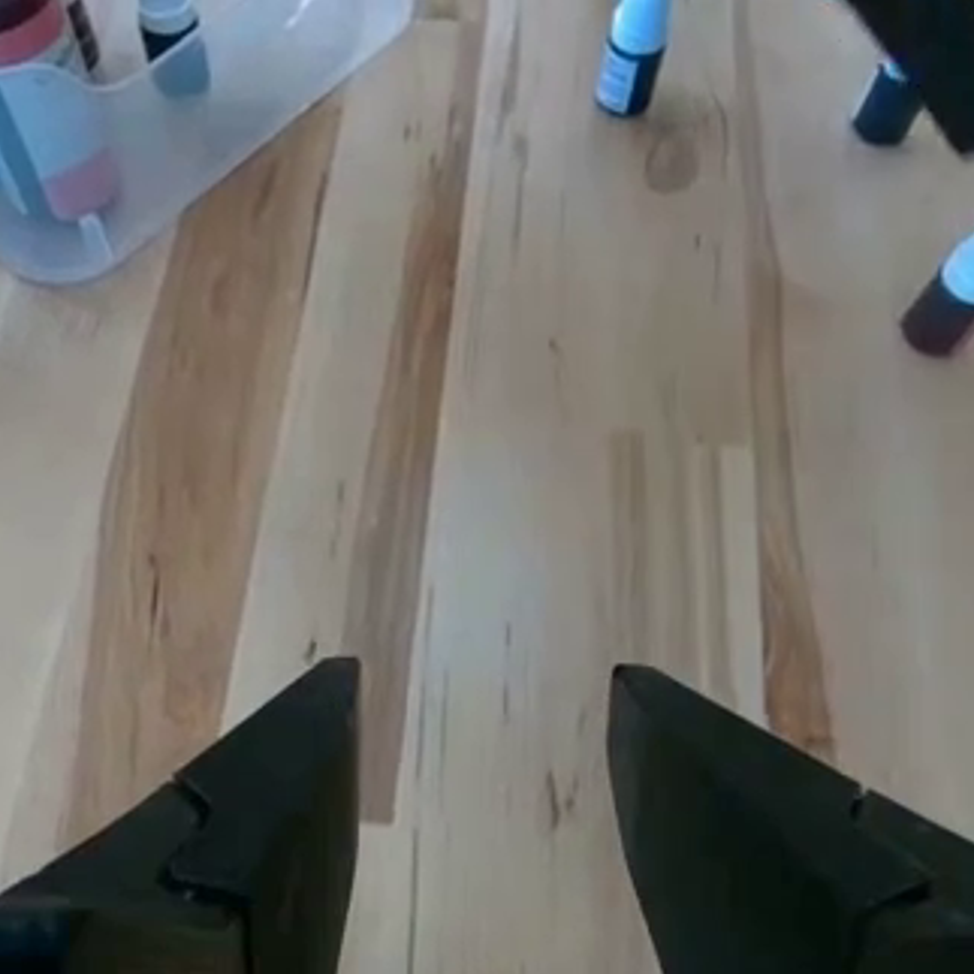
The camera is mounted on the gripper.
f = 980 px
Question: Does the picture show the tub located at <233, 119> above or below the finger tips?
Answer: Above.

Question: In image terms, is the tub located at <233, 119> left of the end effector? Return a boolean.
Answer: True

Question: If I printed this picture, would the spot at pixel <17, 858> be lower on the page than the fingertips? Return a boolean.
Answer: True.

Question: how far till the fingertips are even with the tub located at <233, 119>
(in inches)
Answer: 9.2 inches.

